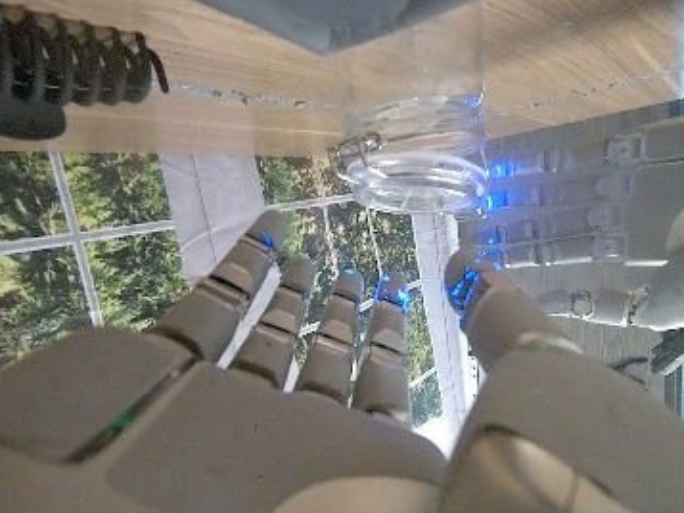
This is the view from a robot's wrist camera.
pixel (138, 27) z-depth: 0.233 meters.
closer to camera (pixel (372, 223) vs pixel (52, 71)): Pixel (52, 71).
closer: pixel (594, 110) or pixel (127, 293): Pixel (127, 293).
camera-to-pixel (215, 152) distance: 0.603 meters.
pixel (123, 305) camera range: 0.543 meters.
